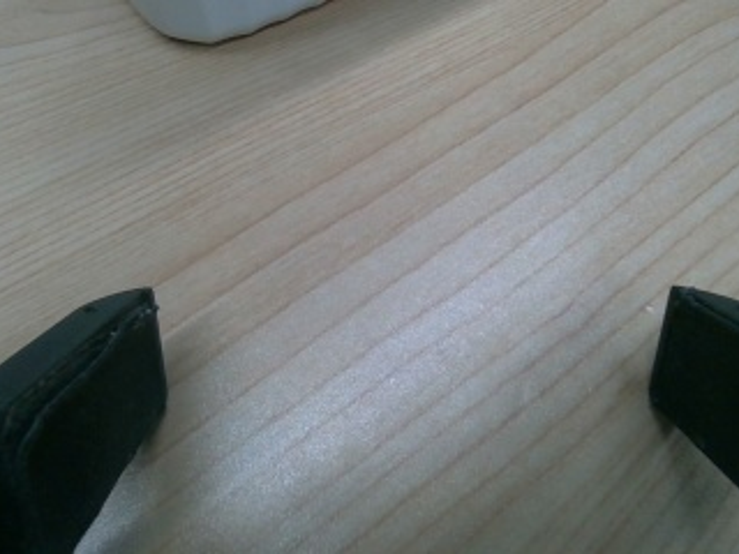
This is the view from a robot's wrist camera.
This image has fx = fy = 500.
### Give me the depth of the point at (352, 319). Report lengths in m.
Approximately 0.105 meters

### From where this photo was taken, how far away is the point at (137, 128)? Report lengths in m.
Approximately 0.126 meters

### Compare the depth of the point at (51, 342) and the point at (229, 268). Which is farther?
The point at (229, 268)

### Which is closer to where the photo was taken from, the point at (689, 384) or the point at (245, 197)?
The point at (689, 384)

